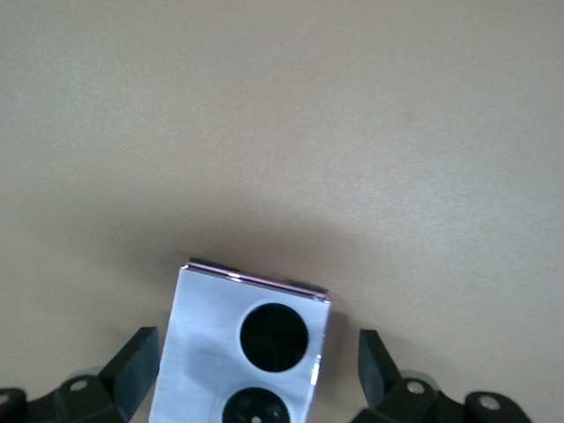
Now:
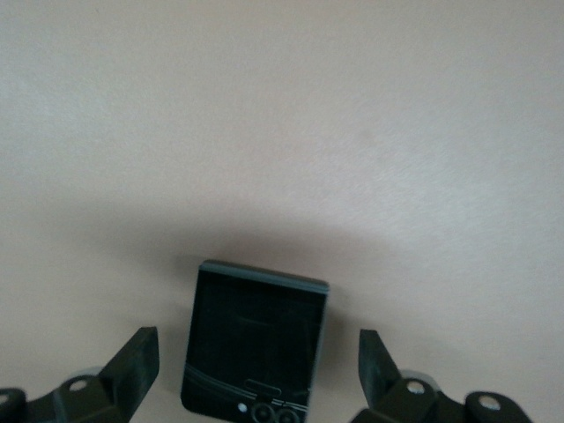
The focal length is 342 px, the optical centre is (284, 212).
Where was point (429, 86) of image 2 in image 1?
[483, 72]
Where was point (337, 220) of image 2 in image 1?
[367, 209]
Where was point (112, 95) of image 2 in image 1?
[125, 44]
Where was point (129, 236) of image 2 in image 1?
[129, 205]
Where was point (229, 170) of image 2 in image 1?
[251, 141]
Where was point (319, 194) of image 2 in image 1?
[350, 178]
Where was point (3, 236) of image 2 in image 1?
out of view
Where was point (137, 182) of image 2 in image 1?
[143, 145]
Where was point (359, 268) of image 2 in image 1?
[386, 264]
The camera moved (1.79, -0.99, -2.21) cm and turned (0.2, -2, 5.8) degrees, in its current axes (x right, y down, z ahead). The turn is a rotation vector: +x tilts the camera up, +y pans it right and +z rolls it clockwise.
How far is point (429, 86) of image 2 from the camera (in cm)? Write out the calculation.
Match in image 1: (483, 72)
Lens distortion: small
Without the rotation = (483, 72) rotated by (-0.2, 2, -5.8) degrees = (483, 50)
Shift in x = 483 − 429 = 54 px
Pixels from centre = 483 − 284 = 199 px
Depth = (focal length × move right − pixels from centre × move ahead) ÷ shift = (342 × 1.79 − 199 × (-2.21)) ÷ 54 = (612.18 − (-439.79)) ÷ 54 = 1051.97 ÷ 54 = 19.5 cm
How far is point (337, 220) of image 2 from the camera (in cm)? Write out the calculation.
Match in image 1: (367, 209)
Lens distortion: small
Without the rotation = (367, 209) rotated by (-0.2, 2, -5.8) degrees = (379, 201)
Shift in x = 379 − 337 = 42 px
Pixels from centre = 379 − 284 = 95 px
Depth = (focal length × move right − pixels from centre × move ahead) ÷ shift = (342 × 1.79 − 95 × (-2.21)) ÷ 42 = (612.18 − (-209.95)) ÷ 42 = 822.13 ÷ 42 = 19.6 cm
